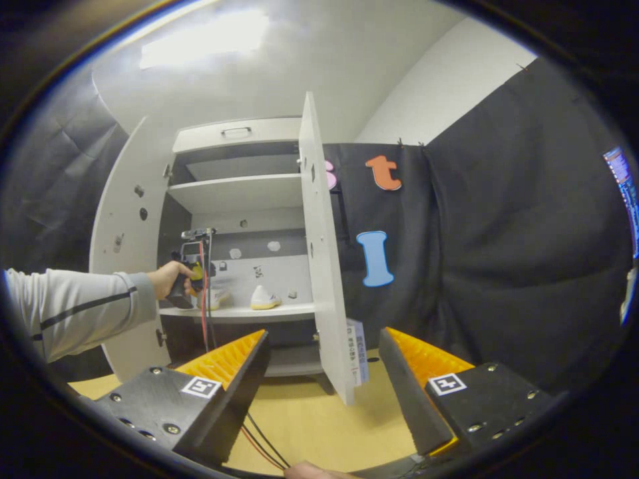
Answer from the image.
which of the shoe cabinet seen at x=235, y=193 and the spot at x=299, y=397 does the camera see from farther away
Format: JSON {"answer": "shoe cabinet seen at x=235, y=193"}
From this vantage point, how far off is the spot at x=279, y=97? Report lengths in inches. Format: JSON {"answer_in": 64.7}
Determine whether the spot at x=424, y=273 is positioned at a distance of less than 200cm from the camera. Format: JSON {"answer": true}
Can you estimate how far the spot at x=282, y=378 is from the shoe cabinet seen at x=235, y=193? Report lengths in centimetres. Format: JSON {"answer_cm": 77.8}
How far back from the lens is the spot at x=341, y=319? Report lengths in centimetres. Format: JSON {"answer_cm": 29.8}
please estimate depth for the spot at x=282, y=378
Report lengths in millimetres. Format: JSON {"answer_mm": 594}
